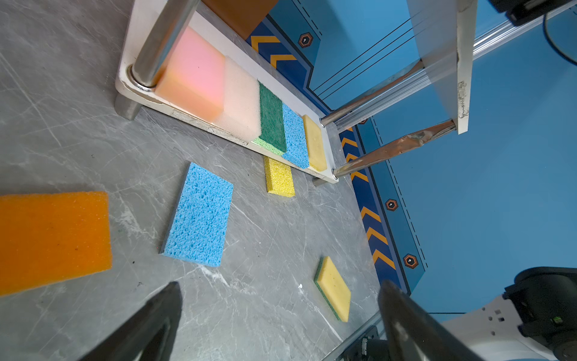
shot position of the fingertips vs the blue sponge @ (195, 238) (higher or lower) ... lower
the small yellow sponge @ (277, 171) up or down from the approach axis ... down
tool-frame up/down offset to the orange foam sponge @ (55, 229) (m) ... down 0.026
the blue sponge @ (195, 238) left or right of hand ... left
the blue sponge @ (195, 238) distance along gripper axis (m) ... 0.140
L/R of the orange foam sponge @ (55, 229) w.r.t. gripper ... left
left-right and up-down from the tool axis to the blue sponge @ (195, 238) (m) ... left 0.108; down 0.096
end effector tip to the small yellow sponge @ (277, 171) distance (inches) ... 13.8
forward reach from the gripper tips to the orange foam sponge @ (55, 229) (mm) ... 75
